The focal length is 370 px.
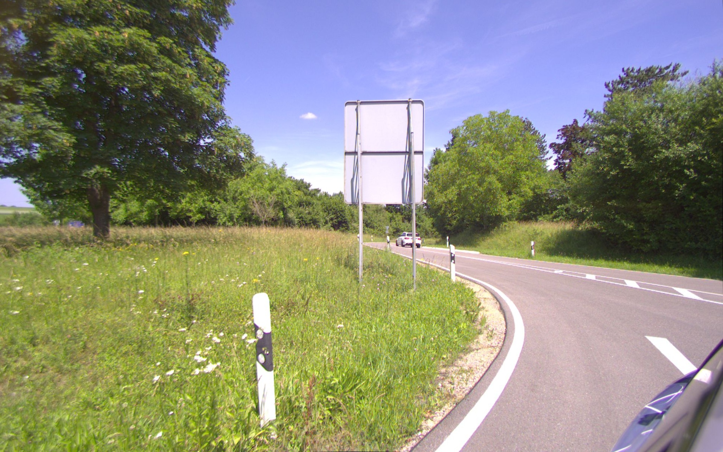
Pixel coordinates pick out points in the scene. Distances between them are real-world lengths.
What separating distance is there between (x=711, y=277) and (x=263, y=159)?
4365cm

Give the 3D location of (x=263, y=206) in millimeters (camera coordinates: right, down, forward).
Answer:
(-10654, -1645, 42916)

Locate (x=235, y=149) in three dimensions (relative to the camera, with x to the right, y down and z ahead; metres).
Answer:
(-4.69, -2.68, 14.44)

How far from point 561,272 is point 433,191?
32087mm

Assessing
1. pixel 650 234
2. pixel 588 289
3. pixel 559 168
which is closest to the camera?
pixel 588 289

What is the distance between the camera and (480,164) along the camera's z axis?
3394 centimetres

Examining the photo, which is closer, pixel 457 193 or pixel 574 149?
pixel 457 193

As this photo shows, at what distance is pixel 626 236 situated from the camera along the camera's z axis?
1914 centimetres

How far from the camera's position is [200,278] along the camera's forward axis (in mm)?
7021

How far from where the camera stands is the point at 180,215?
148ft

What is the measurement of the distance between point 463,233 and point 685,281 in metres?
30.8

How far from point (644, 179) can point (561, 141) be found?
107 feet

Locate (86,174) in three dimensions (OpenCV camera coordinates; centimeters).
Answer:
(-776, -131, 1072)

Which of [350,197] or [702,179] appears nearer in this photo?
[350,197]

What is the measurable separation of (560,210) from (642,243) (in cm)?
2561

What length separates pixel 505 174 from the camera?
36482mm

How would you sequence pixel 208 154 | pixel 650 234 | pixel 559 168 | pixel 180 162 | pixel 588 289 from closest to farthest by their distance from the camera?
pixel 588 289 → pixel 180 162 → pixel 208 154 → pixel 650 234 → pixel 559 168

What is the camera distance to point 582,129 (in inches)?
1885

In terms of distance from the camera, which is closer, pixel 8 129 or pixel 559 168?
pixel 8 129

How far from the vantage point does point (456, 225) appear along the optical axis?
43709mm

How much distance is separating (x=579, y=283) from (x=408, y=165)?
5.59 m

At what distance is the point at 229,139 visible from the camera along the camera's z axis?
14575 millimetres

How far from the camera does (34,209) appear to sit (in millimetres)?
34799
